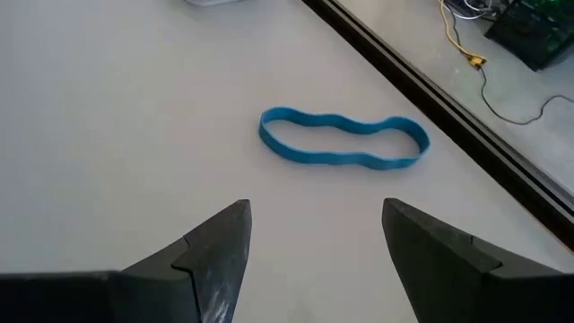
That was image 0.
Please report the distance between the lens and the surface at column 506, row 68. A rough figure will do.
Roughly 201 cm
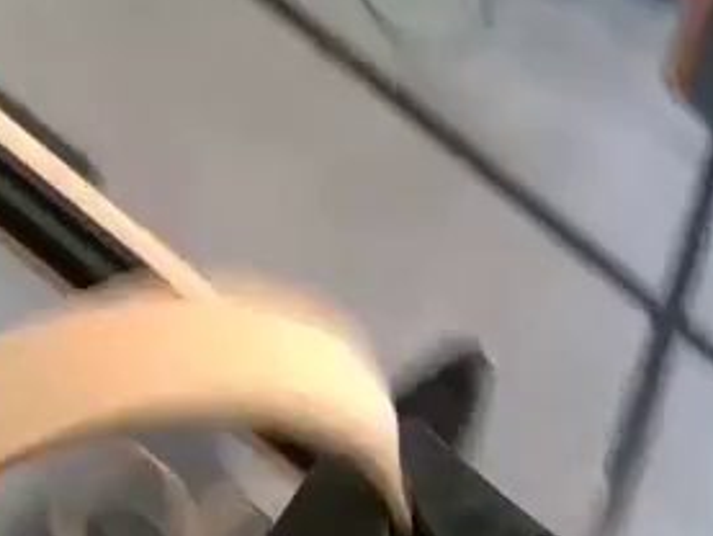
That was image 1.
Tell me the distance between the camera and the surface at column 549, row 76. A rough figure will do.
Roughly 227 cm
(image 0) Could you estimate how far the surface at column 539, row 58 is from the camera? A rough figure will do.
Roughly 206 cm
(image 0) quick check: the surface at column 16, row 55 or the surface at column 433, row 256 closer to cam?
The surface at column 433, row 256
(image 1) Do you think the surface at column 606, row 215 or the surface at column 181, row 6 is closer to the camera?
The surface at column 181, row 6
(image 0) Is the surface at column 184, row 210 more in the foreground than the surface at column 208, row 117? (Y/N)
Y
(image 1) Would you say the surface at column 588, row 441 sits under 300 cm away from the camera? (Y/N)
Y
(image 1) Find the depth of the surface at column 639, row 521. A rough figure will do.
Roughly 160 cm
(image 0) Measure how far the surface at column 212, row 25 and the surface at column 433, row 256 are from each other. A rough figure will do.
Roughly 33 cm
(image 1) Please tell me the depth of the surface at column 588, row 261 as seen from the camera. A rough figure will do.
Roughly 194 cm
